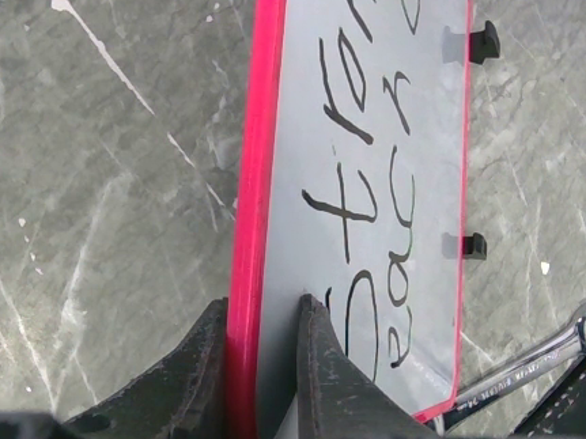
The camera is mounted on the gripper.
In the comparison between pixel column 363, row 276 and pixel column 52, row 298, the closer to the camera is pixel column 363, row 276.
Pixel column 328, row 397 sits 8.5 centimetres from the camera.
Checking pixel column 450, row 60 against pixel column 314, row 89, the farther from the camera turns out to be pixel column 450, row 60.
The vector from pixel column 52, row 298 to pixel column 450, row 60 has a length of 26.4 centimetres.
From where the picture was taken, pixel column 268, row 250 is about 12.3 centimetres away.
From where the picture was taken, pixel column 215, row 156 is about 37.8 centimetres away.
